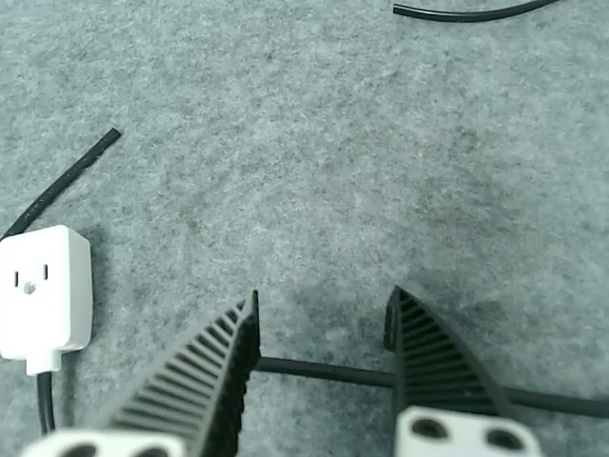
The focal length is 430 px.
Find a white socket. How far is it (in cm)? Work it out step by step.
Pixel: (42, 290)
Edge pixels: (46, 228), (46, 371)
Size in pixels = 371 - 228 = 143 px
True size ≈ 5.5 cm
Depth = focal length * true size / size in pixels = 430 * 5.5 / 143 = 16.5 cm
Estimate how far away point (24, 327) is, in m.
0.16
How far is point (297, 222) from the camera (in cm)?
18.5
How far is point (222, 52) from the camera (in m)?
0.23
